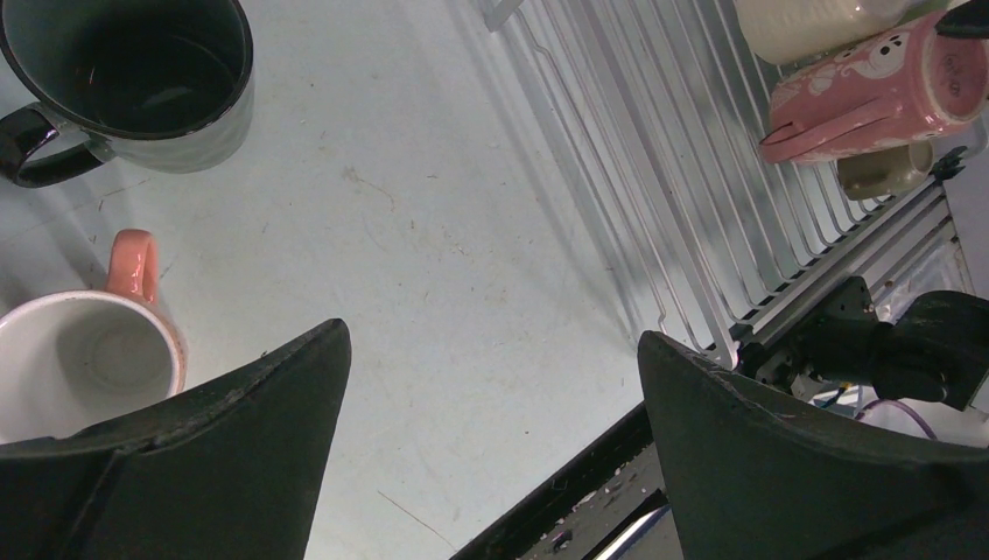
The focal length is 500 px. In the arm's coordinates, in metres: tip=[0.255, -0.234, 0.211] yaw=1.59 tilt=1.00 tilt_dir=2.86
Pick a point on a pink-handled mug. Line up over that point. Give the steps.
Pink-handled mug: pixel (88, 351)
Spot straight below the gripper: (369, 323)
Gap right in the image ≈ -0.148 m
Gap up in the image ≈ -0.012 m
Image right, in the arm's axes = (cos(yaw), sin(yaw)) = (cos(1.59), sin(1.59)) = (-0.019, 1.000)
Image up, in the arm's axes = (-sin(yaw), cos(yaw)) = (-1.000, -0.019)
Move = gap right * image right + gap up * image up = -0.148 * (-0.019, 1.000) + (-0.012) * (-1.000, -0.019) = (0.015, -0.148) m
Goal = tip + move = (0.255, -0.234) + (0.015, -0.148) = (0.270, -0.382) m
Length of the move = sqrt(0.015^2 + (-0.148)^2) = 0.149 m
Already lined up (within 0.02 m)? 0.149 >= 0.02, so no
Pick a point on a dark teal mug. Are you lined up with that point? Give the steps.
Dark teal mug: pixel (140, 76)
Spot straight below the gripper: (369, 323)
Gap right in the image ≈ -0.130 m
Gap up in the image ≈ 0.141 m
Image right, in the arm's axes = (cos(yaw), sin(yaw)) = (cos(1.59), sin(1.59)) = (-0.019, 1.000)
Image up, in the arm's axes = (-sin(yaw), cos(yaw)) = (-1.000, -0.019)
Move = gap right * image right + gap up * image up = -0.130 * (-0.019, 1.000) + 0.141 * (-1.000, -0.019) = (-0.139, -0.133) m
Goal = tip + move = (0.255, -0.234) + (-0.139, -0.133) = (0.116, -0.367) m
Length of the move = sqrt((-0.139)^2 + (-0.133)^2) = 0.192 m
Lined up (within 0.02 m)? 0.192 >= 0.02, so no
